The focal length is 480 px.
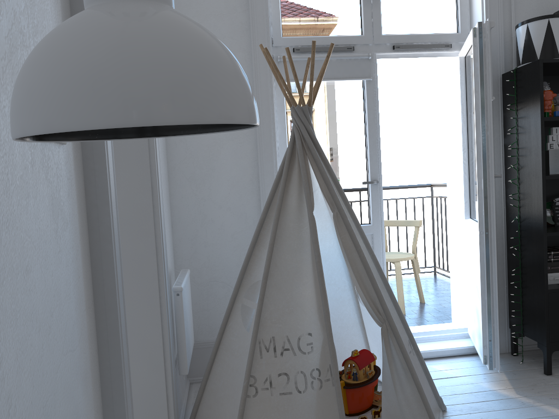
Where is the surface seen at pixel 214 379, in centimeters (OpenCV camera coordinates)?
(-29, 73, 212)

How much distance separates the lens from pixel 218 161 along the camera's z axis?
108 inches

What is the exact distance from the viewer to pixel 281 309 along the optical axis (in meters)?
1.94

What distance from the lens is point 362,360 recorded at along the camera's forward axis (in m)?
2.34

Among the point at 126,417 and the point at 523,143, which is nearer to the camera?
the point at 126,417

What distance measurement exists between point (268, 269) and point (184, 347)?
55 cm

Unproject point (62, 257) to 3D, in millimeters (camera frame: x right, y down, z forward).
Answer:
(-399, 81, 890)

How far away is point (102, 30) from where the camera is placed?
1.09ft

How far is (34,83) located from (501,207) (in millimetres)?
2980

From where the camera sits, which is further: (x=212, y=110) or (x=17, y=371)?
(x=17, y=371)

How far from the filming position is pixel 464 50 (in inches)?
111

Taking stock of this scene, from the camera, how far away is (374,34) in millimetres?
2921

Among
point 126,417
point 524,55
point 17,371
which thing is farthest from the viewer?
point 524,55

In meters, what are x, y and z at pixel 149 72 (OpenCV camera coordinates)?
(-0.09, -0.09, 0.32)

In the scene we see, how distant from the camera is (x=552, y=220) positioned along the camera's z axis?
2833 millimetres

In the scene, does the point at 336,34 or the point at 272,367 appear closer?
the point at 272,367

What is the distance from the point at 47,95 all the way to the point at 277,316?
5.53ft

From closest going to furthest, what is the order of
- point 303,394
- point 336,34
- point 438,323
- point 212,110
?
point 212,110 → point 303,394 → point 336,34 → point 438,323

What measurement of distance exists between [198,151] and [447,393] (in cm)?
183

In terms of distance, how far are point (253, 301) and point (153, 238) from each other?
0.51 metres

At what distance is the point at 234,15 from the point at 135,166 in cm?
127

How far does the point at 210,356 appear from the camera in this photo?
213cm

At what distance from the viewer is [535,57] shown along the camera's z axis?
8.51 ft
